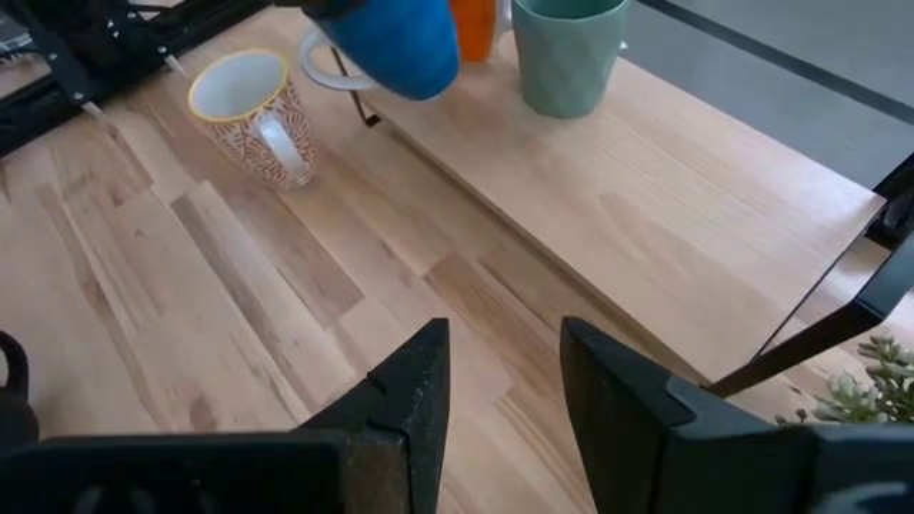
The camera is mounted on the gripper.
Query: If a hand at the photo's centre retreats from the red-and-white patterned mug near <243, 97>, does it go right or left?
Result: right
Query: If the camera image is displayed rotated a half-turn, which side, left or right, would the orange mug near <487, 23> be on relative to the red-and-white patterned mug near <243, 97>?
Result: left
